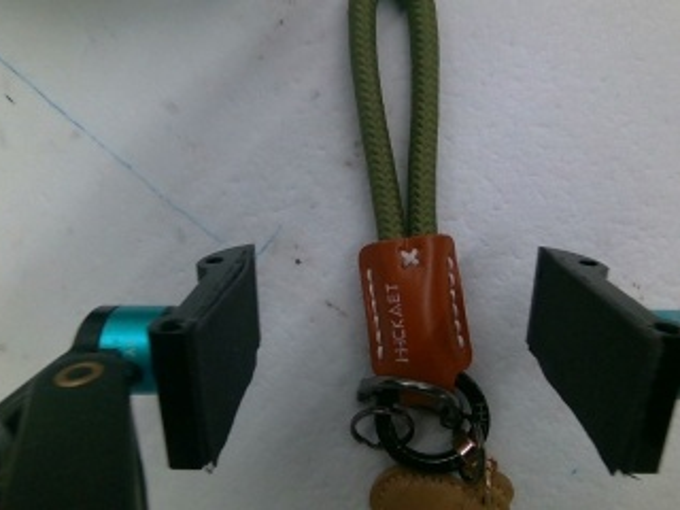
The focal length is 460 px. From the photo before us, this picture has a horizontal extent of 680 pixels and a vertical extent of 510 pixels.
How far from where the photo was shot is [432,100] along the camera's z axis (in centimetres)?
11.5

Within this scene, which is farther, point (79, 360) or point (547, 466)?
point (547, 466)

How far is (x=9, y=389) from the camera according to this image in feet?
0.415

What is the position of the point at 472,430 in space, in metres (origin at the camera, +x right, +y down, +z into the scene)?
(0.032, 0.043, 0.111)

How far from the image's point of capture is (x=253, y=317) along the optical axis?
0.106 m

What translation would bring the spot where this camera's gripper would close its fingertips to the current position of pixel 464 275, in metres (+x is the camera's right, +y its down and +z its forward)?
(0.020, -0.002, 0.005)

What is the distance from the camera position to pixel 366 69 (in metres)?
0.114

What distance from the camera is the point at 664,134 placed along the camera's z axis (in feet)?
0.378

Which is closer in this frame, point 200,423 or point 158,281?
point 200,423

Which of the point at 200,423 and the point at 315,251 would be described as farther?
the point at 315,251

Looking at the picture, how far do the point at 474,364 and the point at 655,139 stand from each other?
0.074m

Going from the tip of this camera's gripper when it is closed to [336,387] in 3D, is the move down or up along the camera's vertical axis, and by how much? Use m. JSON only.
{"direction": "down", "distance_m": 0.027}

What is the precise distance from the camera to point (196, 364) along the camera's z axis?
0.068 meters

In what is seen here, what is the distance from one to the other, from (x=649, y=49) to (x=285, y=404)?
0.131 m

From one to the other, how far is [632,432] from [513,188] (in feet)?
0.222

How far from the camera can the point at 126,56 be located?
0.124 meters

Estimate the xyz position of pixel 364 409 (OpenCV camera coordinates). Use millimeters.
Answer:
(6, 38, 113)

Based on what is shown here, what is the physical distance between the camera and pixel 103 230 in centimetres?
12.5

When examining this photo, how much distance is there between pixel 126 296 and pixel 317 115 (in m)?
0.070

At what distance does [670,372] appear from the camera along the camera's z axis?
0.203ft

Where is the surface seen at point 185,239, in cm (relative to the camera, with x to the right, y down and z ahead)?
(-4.1, -0.4, 12.3)

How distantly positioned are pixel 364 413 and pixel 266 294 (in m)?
0.039

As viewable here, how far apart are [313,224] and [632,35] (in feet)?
0.312

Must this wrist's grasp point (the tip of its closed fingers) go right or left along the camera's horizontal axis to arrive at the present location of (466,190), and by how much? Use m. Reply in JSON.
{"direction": "right", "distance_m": 0.020}

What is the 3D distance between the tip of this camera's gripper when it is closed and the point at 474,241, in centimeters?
2.6
